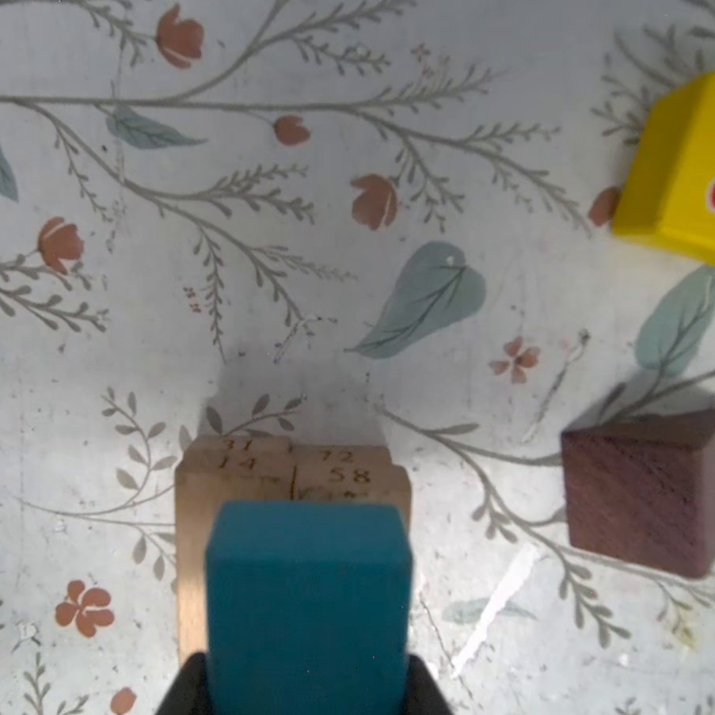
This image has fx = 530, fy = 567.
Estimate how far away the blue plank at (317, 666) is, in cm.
7.8
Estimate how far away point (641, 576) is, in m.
0.138
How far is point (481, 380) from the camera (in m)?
0.131
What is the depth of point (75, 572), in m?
0.149
